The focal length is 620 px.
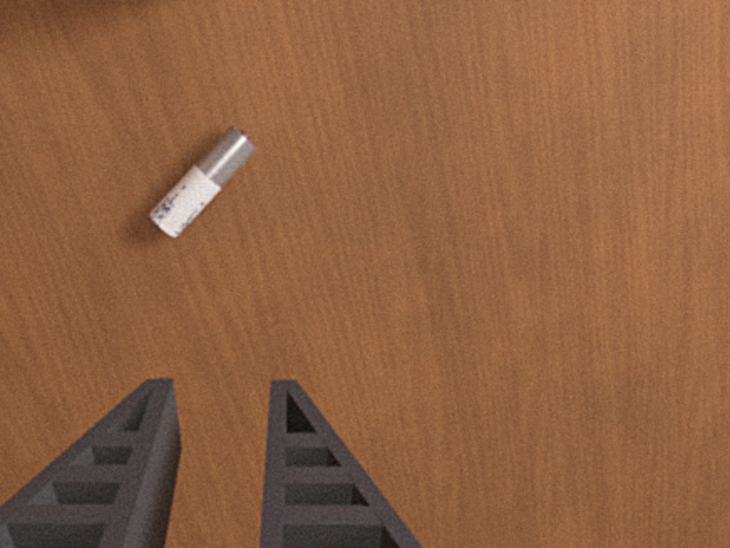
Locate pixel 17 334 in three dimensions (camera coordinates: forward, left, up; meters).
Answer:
(0.252, 0.148, -0.026)

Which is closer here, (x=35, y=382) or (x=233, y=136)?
(x=233, y=136)

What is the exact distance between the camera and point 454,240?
0.299m

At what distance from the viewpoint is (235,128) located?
24.1 cm

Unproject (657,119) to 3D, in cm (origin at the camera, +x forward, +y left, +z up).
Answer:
(30.9, -14.0, 7.4)

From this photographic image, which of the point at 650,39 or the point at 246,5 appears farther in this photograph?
the point at 650,39

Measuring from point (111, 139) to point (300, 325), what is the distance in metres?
0.117

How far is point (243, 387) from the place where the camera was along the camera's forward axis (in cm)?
29.1

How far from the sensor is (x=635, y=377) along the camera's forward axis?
360 millimetres

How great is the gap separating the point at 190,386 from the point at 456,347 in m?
0.134

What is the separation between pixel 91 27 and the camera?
223 mm

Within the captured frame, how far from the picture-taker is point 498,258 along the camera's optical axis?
30.9 cm

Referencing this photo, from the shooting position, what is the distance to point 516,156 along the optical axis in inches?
11.56

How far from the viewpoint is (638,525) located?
0.402 meters

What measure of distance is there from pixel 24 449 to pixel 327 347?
0.481 ft

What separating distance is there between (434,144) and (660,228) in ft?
0.443

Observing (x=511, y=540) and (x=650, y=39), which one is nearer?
(x=650, y=39)
